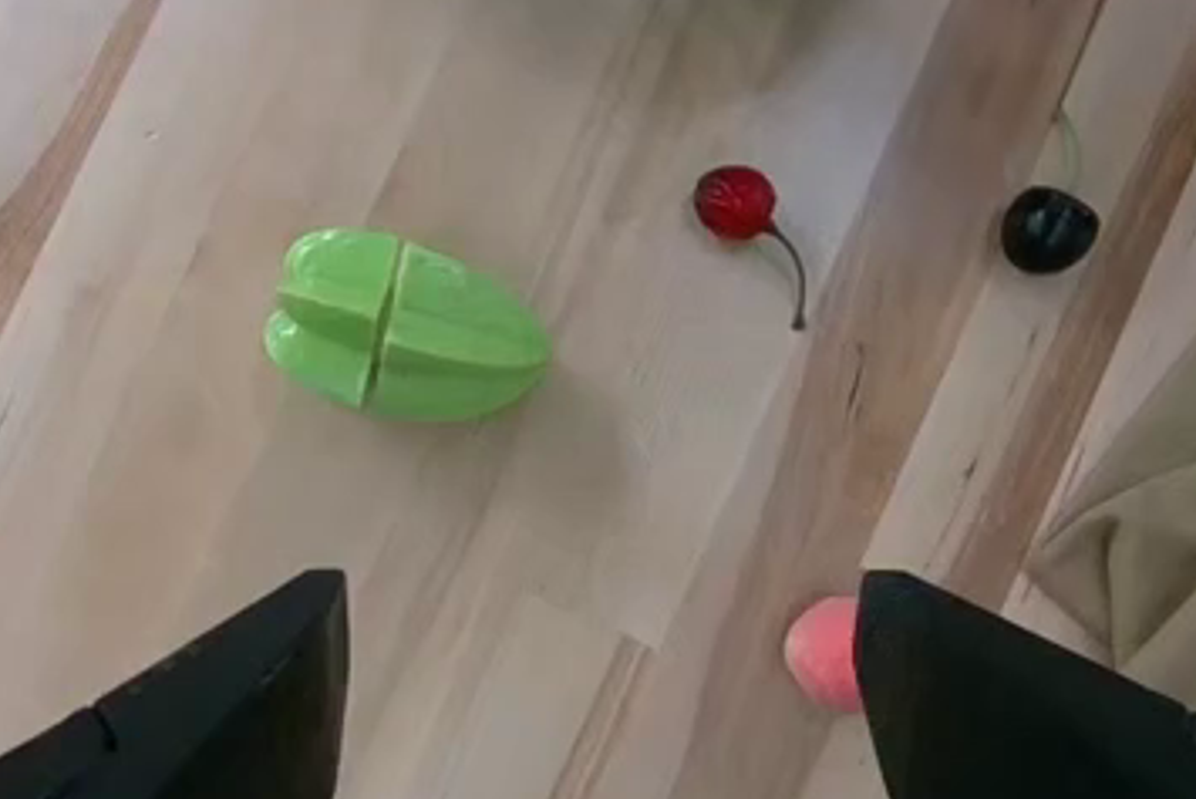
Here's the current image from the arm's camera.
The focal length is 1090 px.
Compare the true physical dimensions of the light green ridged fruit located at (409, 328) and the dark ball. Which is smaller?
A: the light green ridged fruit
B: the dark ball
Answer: B
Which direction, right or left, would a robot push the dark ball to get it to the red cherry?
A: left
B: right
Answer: A
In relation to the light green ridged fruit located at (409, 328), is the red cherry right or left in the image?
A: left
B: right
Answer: B
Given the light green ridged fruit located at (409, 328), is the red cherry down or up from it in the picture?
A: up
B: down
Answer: A
